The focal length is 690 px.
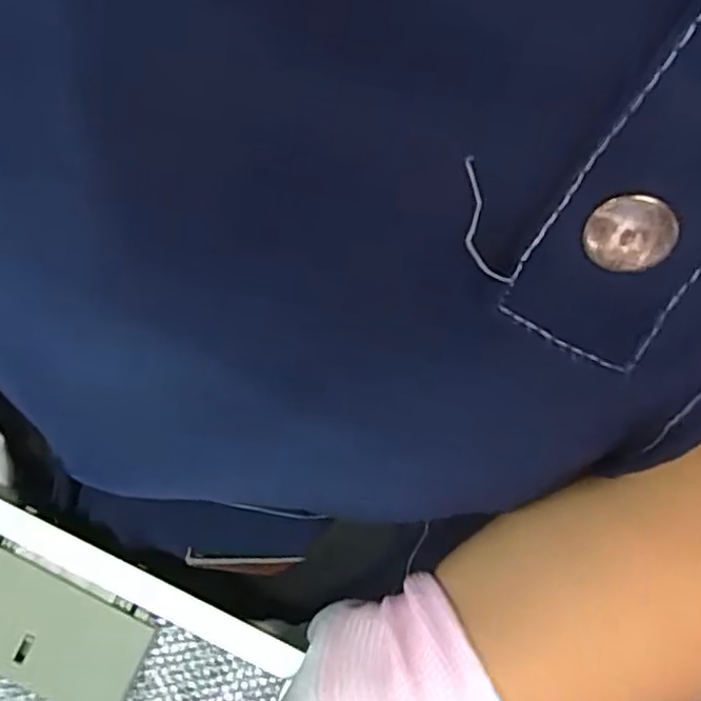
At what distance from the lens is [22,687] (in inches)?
10.09

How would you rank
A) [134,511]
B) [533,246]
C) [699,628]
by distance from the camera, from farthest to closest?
[134,511] > [699,628] > [533,246]

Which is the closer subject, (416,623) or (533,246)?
(533,246)

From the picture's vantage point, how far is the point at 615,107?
11.3cm

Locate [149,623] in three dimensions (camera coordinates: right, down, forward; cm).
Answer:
(-7.9, 10.6, 26.2)

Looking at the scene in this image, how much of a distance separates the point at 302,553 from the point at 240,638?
4.1 cm

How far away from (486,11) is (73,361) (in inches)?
6.07

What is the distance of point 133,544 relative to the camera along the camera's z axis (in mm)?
280

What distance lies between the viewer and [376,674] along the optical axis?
22.5 centimetres

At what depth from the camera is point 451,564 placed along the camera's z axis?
0.261 m

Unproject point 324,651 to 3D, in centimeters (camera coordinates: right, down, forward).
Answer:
(-1.0, 10.5, 24.1)

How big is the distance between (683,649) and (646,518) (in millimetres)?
40

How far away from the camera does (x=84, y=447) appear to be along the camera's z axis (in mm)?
226

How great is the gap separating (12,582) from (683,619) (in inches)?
9.46

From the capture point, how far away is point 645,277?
125mm

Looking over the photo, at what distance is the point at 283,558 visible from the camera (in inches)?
11.15

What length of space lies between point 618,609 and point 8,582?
0.731 ft

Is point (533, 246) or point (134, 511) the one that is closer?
point (533, 246)

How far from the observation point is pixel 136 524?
0.276 metres

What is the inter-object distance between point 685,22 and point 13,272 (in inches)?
6.97

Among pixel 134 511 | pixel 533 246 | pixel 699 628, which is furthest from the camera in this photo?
pixel 134 511

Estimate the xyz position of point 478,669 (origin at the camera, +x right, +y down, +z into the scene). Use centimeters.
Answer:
(3.9, 9.9, 21.6)
